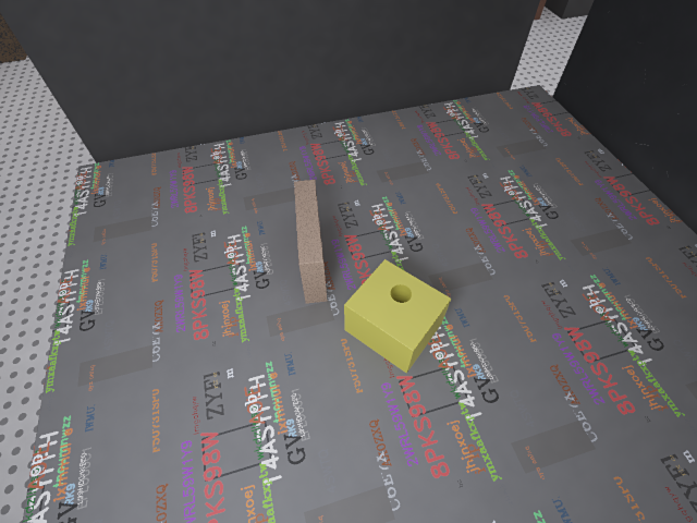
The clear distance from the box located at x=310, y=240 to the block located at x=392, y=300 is 0.041 m.
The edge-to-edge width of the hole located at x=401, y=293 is 0.023 m.
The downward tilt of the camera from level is 54 degrees.
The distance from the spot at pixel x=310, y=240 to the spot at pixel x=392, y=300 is 0.112 m.
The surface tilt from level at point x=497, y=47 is 90 degrees.
